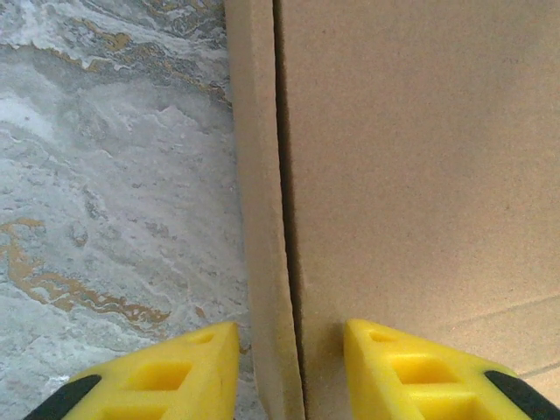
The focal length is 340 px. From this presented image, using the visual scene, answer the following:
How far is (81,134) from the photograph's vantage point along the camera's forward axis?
10.6 centimetres

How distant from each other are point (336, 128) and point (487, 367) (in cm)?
6.7

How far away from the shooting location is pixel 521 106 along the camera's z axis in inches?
4.82

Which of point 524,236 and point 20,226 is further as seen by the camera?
point 524,236

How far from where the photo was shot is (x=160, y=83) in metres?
0.112

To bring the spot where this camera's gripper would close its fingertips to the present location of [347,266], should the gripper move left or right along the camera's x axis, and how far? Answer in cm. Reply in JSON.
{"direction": "right", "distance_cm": 1.7}

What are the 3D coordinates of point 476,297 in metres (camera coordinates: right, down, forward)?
(0.068, 0.031, 0.120)

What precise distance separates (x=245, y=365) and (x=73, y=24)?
128 mm

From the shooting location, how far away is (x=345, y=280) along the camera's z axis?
10.0cm

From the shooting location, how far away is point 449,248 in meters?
0.114

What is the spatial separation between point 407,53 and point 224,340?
0.316ft

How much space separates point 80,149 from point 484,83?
13.4 cm

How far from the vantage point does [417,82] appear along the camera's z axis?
0.105 metres

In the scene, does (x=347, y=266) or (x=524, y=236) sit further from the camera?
(x=524, y=236)

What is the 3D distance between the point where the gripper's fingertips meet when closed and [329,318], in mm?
13

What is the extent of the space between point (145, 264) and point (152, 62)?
0.067 m

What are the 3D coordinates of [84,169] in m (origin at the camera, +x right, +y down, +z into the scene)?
(-0.063, -0.013, 0.107)

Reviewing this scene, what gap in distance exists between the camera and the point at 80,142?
0.347ft

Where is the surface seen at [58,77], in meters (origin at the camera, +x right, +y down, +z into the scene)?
(-0.068, -0.040, 0.103)

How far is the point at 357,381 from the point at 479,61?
4.26 inches

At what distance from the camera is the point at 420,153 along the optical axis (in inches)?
4.22

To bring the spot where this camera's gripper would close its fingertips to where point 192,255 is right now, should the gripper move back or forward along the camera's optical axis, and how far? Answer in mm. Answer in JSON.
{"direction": "forward", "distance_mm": 27}

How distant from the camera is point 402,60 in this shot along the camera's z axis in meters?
0.103

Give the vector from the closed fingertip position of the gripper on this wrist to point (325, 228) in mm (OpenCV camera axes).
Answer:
(10, -30, 3)

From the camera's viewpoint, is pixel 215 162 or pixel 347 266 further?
pixel 215 162
